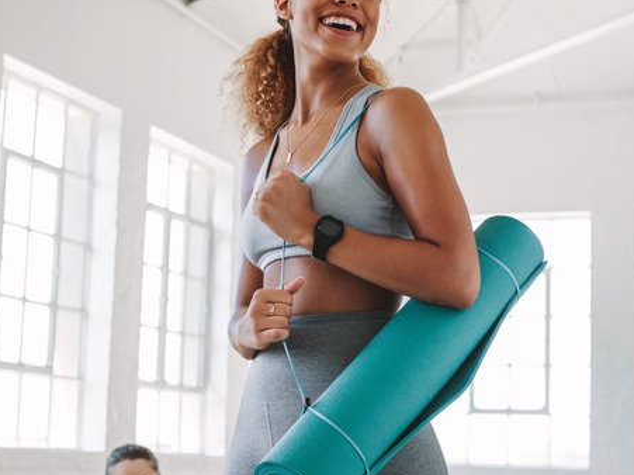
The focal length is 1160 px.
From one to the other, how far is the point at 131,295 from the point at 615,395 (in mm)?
4841

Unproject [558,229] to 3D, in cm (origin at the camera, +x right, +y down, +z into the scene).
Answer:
(233, -7, 1116)

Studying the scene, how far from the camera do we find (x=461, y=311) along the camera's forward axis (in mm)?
1344

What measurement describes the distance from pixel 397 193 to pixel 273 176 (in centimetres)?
16

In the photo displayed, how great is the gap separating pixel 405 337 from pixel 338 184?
0.78 feet

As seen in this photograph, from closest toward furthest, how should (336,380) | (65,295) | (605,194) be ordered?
(336,380)
(65,295)
(605,194)

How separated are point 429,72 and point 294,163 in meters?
9.54

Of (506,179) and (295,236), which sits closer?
(295,236)

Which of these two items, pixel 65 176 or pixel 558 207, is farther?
pixel 558 207

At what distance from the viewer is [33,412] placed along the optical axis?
7.25 metres

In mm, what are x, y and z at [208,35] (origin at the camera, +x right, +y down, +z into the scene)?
(-850, -1585, 9126)

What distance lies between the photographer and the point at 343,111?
58.1 inches

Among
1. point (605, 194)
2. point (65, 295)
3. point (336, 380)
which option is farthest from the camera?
point (605, 194)

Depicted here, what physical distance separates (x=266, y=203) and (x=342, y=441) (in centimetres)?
34

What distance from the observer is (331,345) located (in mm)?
1409

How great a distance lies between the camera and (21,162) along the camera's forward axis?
715cm

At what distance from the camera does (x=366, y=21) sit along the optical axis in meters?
1.55

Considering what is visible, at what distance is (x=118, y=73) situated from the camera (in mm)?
7854

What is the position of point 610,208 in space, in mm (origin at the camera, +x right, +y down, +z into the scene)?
(2745, -269, 10803)

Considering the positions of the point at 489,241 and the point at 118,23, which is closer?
the point at 489,241

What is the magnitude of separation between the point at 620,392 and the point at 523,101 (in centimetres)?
294

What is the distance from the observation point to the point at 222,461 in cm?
900

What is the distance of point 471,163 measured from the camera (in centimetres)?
1147
